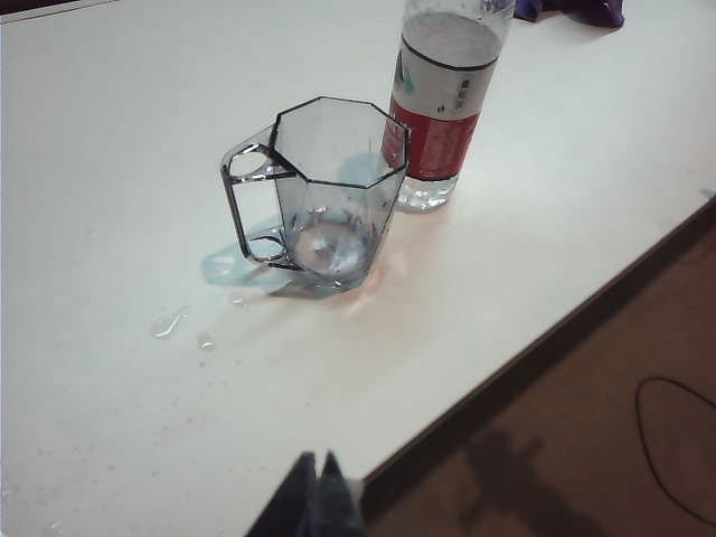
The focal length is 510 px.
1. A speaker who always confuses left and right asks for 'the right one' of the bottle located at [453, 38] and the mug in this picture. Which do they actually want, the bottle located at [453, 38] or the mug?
The mug.
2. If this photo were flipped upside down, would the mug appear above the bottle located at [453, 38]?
Yes.
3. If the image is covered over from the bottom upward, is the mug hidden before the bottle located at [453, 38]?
Yes.
